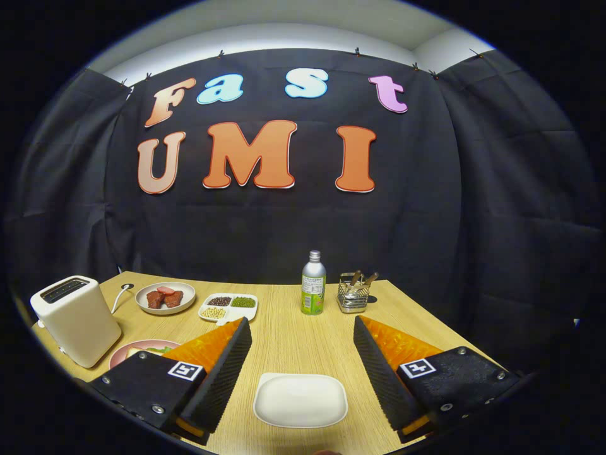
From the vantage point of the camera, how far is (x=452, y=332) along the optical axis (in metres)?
0.360

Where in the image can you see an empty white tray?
(300, 399)

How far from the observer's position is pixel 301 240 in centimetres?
82.0

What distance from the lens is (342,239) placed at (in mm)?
821

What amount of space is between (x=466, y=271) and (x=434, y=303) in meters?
0.240

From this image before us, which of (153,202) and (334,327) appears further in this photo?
(153,202)

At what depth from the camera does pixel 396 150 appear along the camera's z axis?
755mm

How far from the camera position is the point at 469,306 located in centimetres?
63.0

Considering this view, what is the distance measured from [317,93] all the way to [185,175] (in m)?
0.698

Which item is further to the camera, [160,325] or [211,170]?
[211,170]

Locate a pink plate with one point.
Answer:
(146, 345)

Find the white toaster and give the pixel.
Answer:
[76,320]

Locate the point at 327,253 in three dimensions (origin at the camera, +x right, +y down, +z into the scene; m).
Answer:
(0.101, 0.122, 0.830)

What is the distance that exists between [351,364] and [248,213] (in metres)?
0.688

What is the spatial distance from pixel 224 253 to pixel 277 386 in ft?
2.201

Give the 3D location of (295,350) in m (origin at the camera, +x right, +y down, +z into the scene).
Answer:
(-0.017, 0.304, 0.374)

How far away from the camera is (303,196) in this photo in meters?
0.790

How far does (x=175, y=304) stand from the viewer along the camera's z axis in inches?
19.38

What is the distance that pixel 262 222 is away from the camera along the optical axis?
80.7 centimetres

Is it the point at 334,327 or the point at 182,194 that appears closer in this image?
the point at 334,327
